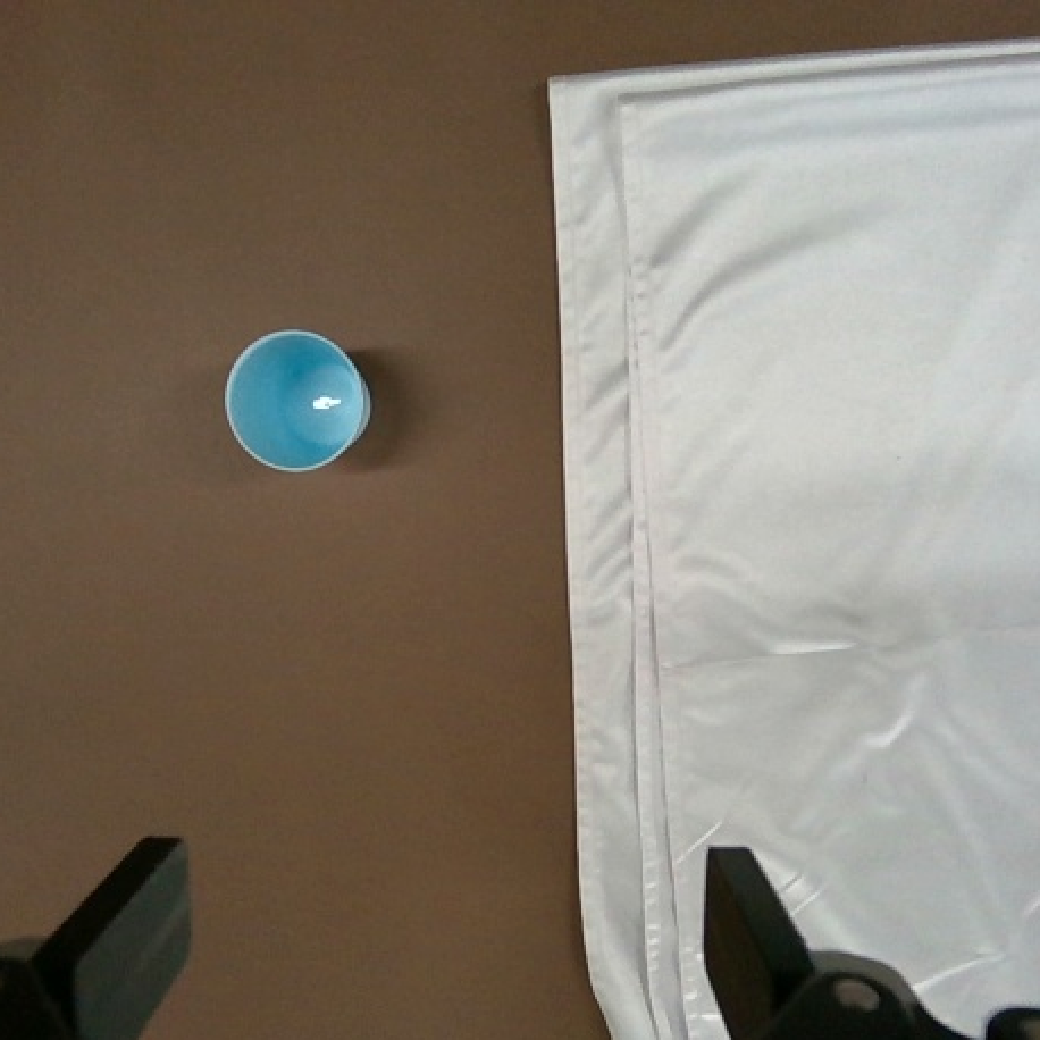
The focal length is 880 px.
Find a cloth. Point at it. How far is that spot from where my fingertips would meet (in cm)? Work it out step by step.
Where the fingertips would meet: at (449, 887), depth ≈ 16.4 cm
Cloth: at (893, 312), depth ≈ 54.4 cm
Ahead = object depth - fingertip depth = 54.4 - 16.4 = 38.0 cm
Right of the fingertips ≈ 25.2 cm
Down from the fingertips ≈ -21.3 cm
Straight-line distance = √(ahead² + right² + down²) = √(38.0² + 25.2² + (-21.3)²) = 50.3 cm
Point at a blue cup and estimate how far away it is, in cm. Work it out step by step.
Pixel: (298, 403)
Edges: (263, 337), (326, 463)
Size in pixels = √((326 - 263)² + (463 - 337)²) = 141 px
Physical size ≈ 8.5 cm
Depth = focal length · physical size / size in pixels = 880 · 8.5 / 141 = 53.0 cm
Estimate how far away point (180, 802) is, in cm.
60.1
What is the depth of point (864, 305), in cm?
54.4
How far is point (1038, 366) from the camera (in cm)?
54.6
